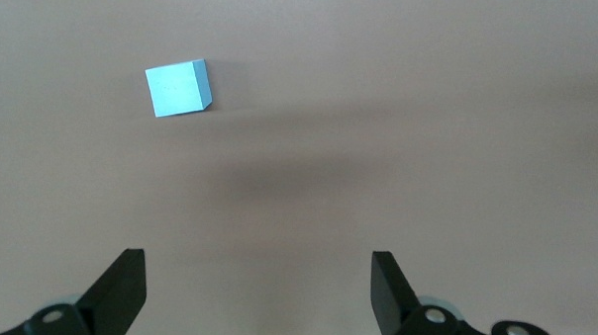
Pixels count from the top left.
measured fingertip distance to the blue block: 13.1 in
